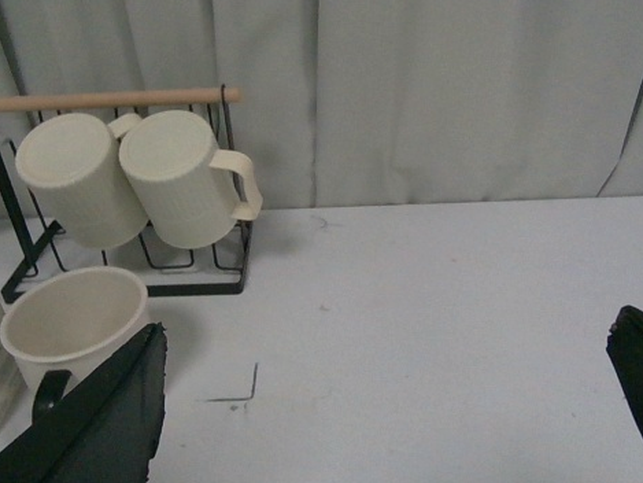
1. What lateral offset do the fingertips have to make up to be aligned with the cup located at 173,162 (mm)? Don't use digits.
one hundred twenty-one millimetres left
